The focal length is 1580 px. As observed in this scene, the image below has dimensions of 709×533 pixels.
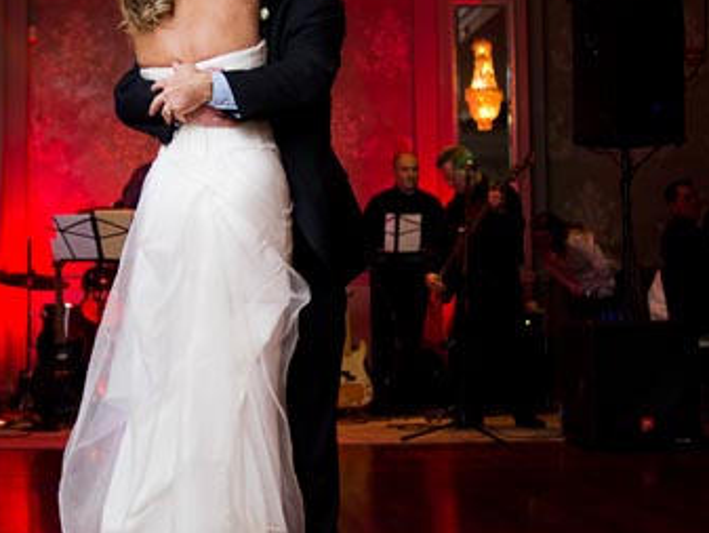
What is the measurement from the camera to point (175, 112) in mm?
3174

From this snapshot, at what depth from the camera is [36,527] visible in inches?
192

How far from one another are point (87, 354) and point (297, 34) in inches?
232

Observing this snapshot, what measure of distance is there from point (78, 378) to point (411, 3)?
4.00m

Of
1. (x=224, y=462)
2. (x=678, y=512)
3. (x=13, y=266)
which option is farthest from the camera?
(x=13, y=266)

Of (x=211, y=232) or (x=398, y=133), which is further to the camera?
(x=398, y=133)

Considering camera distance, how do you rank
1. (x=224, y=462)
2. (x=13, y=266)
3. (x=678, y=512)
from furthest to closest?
(x=13, y=266) → (x=678, y=512) → (x=224, y=462)

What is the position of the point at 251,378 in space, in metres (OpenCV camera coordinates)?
(-0.21, 0.22, 3.17)

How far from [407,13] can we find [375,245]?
2.60 m

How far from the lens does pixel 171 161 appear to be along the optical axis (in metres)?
3.27

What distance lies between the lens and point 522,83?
1100cm

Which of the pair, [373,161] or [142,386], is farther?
[373,161]

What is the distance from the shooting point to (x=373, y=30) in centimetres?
1137

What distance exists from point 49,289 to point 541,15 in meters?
4.10

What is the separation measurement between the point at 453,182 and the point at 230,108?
594 cm

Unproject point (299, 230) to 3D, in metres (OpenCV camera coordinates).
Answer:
(-0.12, -0.08, 3.31)

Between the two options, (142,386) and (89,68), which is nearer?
(142,386)

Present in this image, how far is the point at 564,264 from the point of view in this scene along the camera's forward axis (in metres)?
9.55

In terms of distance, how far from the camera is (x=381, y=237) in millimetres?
9426

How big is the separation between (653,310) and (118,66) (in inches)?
171

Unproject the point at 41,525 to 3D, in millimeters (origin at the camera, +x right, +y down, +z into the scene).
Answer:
(-981, 809, 4927)

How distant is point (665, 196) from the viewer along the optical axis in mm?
10258

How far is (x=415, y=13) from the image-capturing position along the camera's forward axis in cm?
1121
